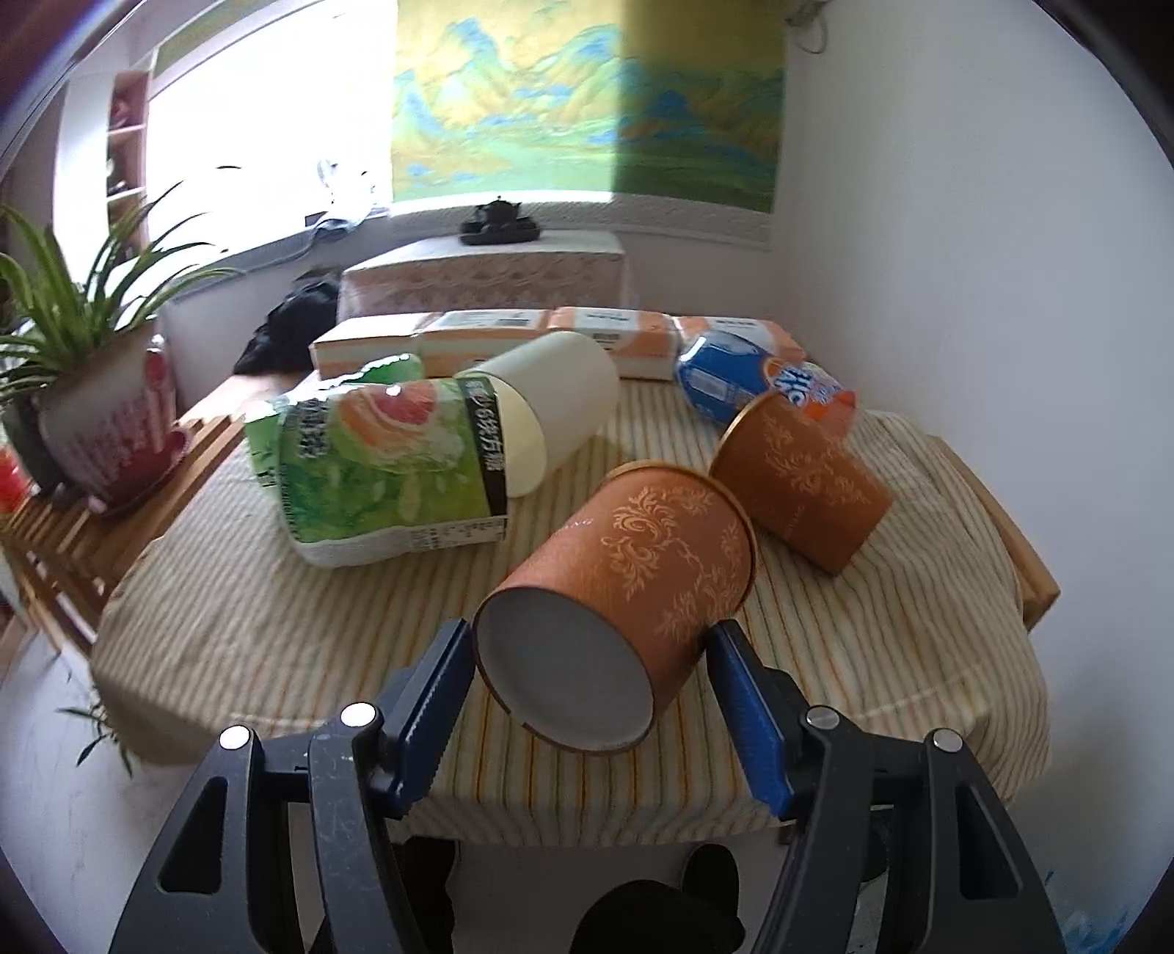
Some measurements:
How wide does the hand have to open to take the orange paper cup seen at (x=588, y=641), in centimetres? 4.9 cm.
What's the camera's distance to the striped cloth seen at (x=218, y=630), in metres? 0.163 m.
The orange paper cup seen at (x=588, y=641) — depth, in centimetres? 10.3 cm.
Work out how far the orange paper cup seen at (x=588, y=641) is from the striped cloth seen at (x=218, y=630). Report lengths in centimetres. 19.6 cm.
